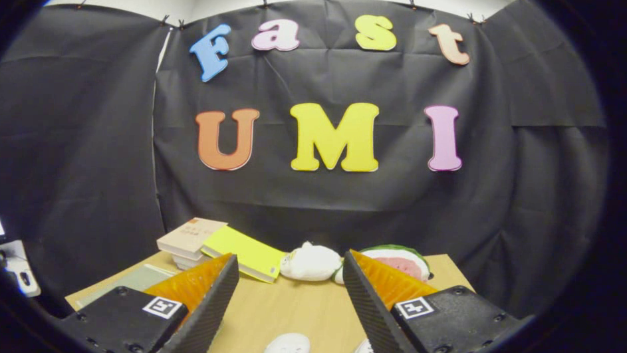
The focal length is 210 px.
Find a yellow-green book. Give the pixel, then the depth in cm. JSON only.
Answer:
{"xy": [245, 252], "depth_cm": 61.4}

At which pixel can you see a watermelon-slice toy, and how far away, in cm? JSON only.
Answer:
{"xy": [404, 262], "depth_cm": 50.9}

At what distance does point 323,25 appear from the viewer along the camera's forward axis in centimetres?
78.4

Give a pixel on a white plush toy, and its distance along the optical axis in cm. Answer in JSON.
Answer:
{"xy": [311, 262], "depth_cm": 58.4}

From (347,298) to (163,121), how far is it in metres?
1.228

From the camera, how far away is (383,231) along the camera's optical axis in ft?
2.758

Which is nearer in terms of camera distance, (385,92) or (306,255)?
(306,255)

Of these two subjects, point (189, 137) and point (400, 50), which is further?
point (189, 137)

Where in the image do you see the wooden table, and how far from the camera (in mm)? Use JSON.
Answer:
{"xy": [288, 316], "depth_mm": 428}

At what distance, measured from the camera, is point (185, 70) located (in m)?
0.908

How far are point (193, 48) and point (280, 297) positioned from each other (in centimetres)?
144.2

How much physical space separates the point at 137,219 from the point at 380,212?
117.1 cm

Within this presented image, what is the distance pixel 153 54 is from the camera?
78.9 cm

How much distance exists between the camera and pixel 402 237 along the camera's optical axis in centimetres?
83.3

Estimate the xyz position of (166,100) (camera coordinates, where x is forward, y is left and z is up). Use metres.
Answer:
(0.891, 0.791, 0.475)

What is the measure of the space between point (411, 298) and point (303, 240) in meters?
0.849

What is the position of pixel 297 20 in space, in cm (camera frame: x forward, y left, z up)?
(80.4, 5.6, 90.3)

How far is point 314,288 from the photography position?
0.565 meters

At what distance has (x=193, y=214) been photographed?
959 millimetres

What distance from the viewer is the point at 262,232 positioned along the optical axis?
91.2 centimetres
